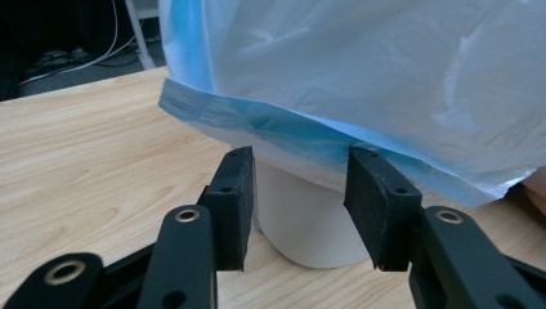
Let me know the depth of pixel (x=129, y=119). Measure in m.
around 0.339 m
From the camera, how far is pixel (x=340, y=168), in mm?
around 114 mm
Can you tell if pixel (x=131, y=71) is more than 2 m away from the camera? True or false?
false
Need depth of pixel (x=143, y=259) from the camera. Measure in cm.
around 6.4 cm
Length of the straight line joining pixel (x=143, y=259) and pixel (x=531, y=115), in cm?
around 13.9 cm
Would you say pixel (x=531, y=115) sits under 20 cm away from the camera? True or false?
true
